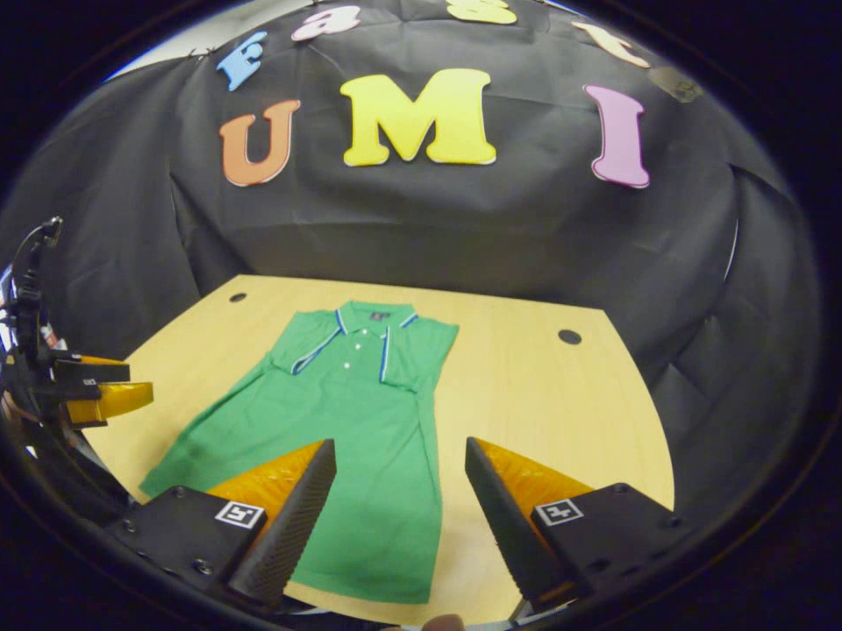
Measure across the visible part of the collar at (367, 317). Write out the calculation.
True size ≈ 17.0 cm
Edge pixels: (336, 316), (415, 319)
Size in the image = √((415 - 336)² + (319 - 316)²) = 79 px
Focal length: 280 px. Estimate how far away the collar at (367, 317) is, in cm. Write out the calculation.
Distance from the camera = focal length × true size / size in the image = 280 × 17.0 / 79 = 60.3 cm
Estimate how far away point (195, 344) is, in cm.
52.2
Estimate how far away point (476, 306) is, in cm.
64.1
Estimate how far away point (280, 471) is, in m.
0.104
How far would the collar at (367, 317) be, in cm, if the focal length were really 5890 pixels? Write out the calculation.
Distance from the camera = focal length × true size / size in the image = 5890 × 17.0 / 79 = 1267.5 cm
